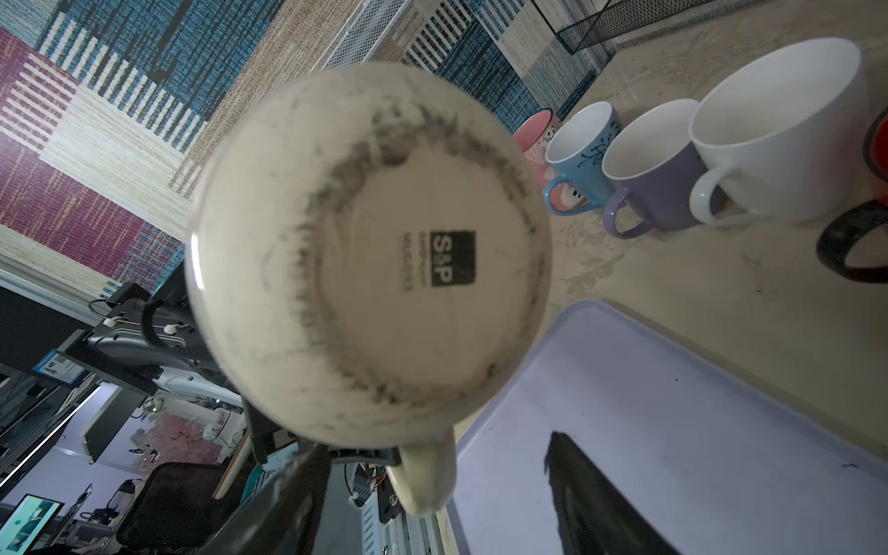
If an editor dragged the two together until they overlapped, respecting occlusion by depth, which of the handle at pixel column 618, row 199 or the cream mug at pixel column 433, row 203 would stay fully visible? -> the cream mug
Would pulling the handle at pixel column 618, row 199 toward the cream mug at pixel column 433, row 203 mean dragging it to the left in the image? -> yes
